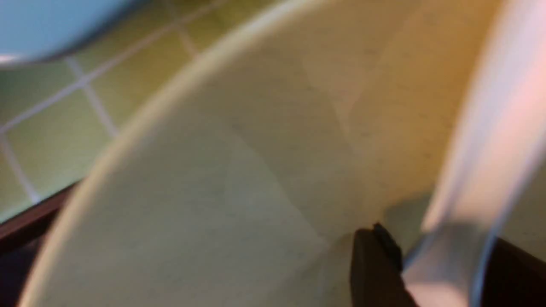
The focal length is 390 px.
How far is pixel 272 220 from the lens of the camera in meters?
0.138

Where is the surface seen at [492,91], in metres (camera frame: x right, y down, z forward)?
(0.068, -0.022, 0.125)

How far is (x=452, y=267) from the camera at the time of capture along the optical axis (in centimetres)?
12.5

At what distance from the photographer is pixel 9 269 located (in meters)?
0.173

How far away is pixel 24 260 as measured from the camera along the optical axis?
0.171 meters

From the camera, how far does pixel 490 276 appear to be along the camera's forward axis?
9.7cm

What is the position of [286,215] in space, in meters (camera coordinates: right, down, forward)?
(0.002, 0.020, 0.139)

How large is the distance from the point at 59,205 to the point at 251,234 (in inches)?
3.57

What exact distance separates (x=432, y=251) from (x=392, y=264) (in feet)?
0.146

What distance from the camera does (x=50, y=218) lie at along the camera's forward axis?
6.62 inches

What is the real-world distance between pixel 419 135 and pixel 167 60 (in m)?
0.098

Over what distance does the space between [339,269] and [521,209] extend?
6.5cm

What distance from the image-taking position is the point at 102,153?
0.161 m

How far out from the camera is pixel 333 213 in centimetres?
14.0

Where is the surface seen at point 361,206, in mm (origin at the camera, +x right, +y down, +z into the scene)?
(29, 17, 140)

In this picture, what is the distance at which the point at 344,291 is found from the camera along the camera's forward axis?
14.5 cm

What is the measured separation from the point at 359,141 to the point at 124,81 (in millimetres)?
95
